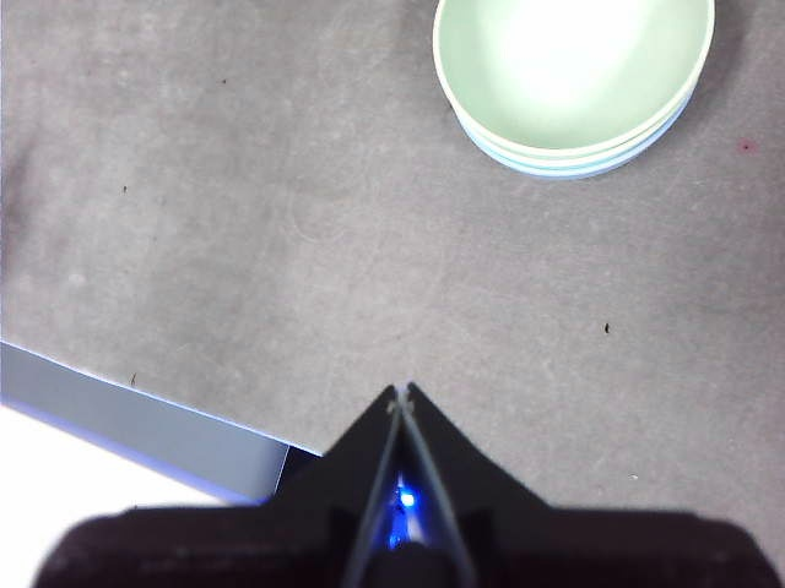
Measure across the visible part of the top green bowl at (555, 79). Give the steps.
True size ≈ 12.6 cm
Edge pixels: (439, 78), (697, 78)
Size in the image = 697 - 439 = 258 px
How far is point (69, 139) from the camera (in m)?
0.489
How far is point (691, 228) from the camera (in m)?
0.328
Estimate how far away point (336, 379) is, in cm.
38.3
